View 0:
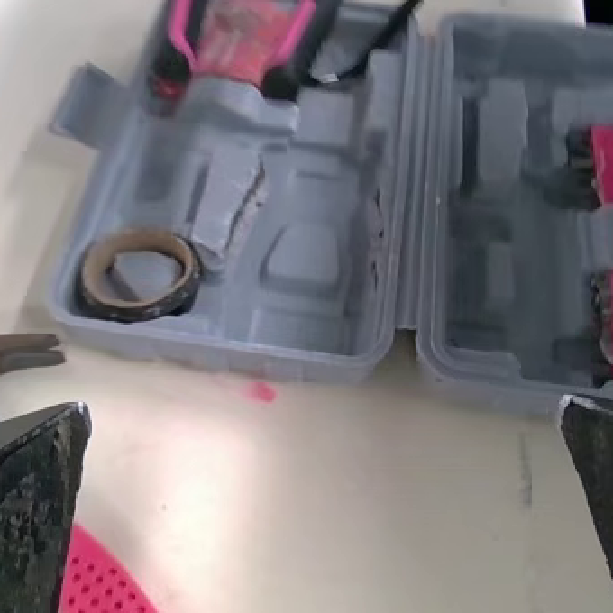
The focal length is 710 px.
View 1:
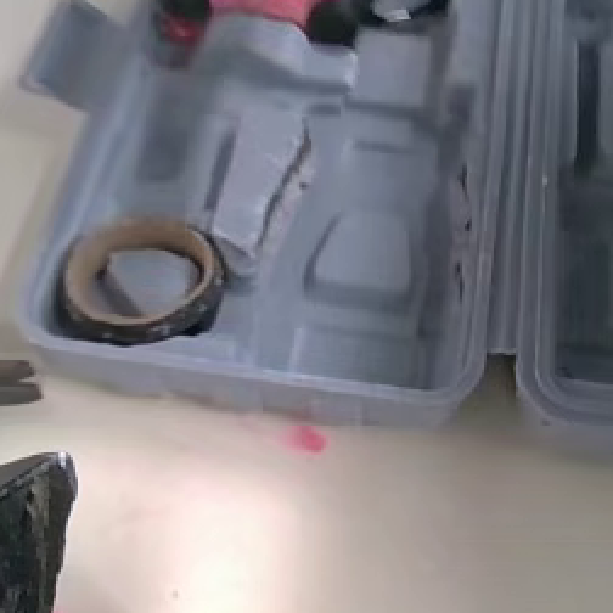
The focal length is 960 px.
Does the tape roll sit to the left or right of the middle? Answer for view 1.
left
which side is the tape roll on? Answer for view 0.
left
